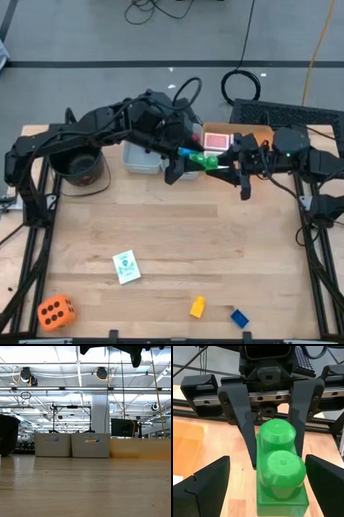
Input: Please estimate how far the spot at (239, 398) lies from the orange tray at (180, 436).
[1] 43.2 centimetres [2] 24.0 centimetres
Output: 1
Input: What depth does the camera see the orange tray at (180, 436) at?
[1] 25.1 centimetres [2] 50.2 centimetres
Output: 2
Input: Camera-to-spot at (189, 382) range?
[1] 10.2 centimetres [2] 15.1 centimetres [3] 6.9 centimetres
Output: 2
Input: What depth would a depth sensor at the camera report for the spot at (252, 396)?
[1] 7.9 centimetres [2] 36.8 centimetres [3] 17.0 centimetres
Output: 3
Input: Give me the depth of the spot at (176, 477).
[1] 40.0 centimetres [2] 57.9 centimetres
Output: 1
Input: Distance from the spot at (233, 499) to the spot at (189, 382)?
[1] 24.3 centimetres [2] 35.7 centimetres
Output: 2
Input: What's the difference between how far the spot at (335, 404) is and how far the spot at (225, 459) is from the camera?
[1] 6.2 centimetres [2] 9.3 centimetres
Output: 2
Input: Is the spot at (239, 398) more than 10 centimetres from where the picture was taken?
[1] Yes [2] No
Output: 1
